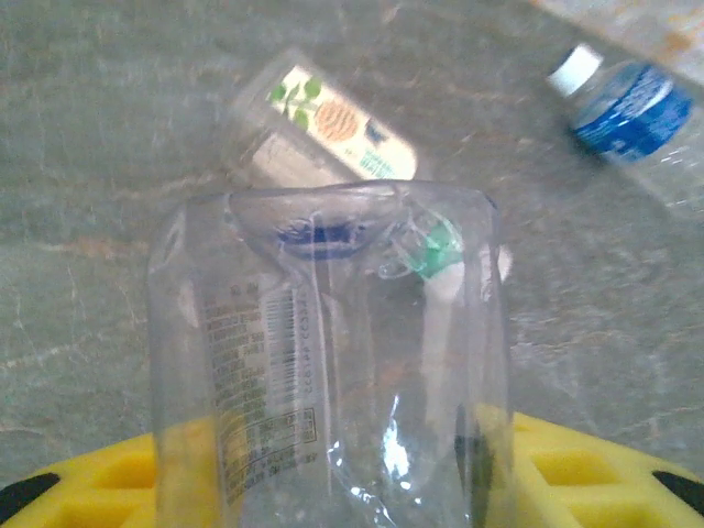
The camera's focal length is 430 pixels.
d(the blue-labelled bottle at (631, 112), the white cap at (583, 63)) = 4.9 cm
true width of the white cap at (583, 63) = 2.1 cm
